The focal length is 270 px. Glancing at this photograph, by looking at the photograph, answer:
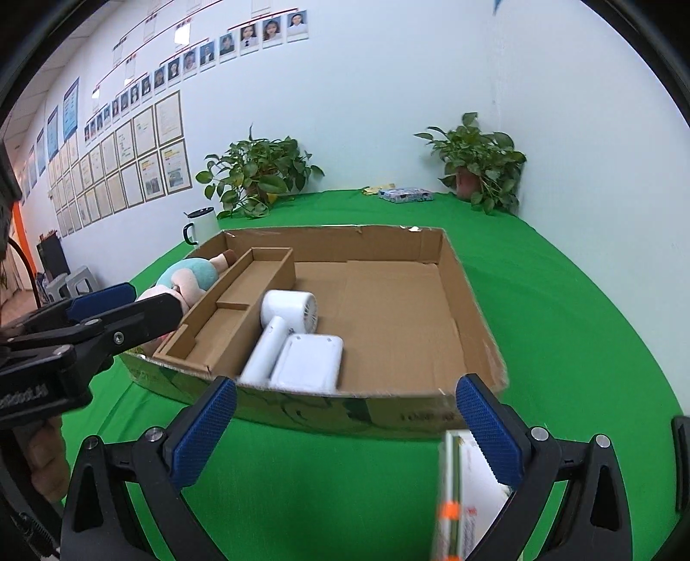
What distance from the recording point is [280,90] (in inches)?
38.02

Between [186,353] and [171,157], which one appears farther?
[171,157]

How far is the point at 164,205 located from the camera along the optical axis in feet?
4.569

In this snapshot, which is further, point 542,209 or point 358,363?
point 542,209

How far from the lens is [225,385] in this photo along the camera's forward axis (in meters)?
0.094

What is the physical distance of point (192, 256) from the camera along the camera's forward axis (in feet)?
1.376

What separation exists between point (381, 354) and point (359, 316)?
0.079 meters

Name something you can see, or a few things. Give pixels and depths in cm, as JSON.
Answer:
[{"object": "shallow cardboard box", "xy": [469, 302], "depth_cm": 28.4}, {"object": "pink plush pig", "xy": [190, 276], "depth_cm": 30.7}, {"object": "white hair dryer", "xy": [288, 316], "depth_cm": 30.6}, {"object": "white mug", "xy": [200, 226], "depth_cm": 61.5}, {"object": "small white medicine box", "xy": [463, 496], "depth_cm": 14.0}]

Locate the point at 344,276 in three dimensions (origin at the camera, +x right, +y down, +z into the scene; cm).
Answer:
(-0.3, -3.9, 46.2)

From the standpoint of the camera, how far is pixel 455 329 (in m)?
0.326

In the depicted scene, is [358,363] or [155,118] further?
[155,118]

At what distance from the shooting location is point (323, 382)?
0.811 feet

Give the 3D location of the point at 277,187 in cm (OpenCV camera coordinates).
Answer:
(-26.7, -43.6, 95.2)

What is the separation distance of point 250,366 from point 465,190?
1059 millimetres

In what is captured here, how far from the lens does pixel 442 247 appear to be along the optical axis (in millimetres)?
454

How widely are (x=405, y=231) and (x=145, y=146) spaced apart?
1835mm

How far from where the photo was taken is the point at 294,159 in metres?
1.049

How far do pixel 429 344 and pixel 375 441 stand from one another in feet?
0.462
